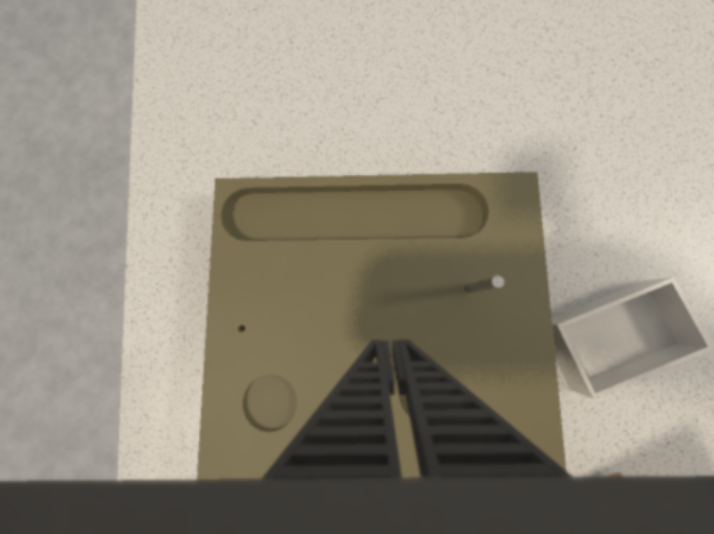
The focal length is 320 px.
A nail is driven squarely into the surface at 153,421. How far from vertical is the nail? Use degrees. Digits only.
0
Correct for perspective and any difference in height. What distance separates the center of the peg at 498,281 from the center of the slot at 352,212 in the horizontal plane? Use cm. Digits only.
9
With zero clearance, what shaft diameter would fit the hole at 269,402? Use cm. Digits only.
3
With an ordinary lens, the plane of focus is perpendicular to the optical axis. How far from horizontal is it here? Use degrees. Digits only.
8
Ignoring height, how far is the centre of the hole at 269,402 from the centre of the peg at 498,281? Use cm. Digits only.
14
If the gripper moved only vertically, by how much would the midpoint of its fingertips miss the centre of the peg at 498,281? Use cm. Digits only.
6
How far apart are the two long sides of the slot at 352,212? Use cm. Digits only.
4
